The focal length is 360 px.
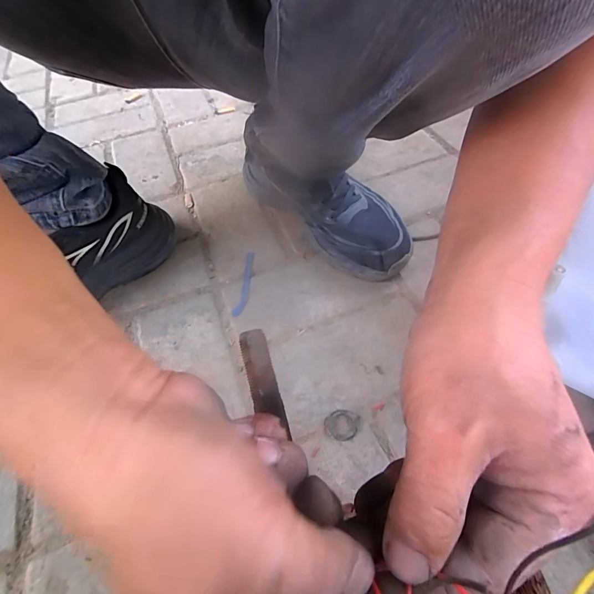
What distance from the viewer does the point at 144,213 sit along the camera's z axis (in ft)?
1.381

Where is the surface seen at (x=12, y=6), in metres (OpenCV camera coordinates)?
(-0.212, -0.216, 0.267)

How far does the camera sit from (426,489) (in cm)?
11.7

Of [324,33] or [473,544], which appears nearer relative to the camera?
[473,544]

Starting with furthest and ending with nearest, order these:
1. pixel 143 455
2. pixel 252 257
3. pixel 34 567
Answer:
pixel 252 257, pixel 34 567, pixel 143 455

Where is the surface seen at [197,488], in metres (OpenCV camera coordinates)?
(-0.027, 0.052, 0.098)

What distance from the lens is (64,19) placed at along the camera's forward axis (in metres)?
0.285

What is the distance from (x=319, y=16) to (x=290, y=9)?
0.015 metres

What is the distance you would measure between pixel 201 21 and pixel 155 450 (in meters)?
0.292

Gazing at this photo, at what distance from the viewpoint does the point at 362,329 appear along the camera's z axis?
14.93 inches

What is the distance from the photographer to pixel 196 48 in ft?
0.980

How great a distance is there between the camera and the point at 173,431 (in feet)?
0.346

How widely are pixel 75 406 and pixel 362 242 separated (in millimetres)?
334

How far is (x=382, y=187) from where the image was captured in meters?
0.507

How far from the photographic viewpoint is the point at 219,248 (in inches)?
18.44

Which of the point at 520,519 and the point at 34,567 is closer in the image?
the point at 520,519

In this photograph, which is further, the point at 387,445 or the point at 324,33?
the point at 387,445

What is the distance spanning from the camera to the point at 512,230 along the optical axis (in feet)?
0.521

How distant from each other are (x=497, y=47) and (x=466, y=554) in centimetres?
18.5

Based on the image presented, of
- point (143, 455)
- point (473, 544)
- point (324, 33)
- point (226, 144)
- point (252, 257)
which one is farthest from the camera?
point (226, 144)

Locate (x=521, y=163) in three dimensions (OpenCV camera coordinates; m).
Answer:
(0.113, -0.067, 0.181)

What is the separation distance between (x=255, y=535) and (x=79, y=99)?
91.2cm

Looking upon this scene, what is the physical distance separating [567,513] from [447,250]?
0.383ft
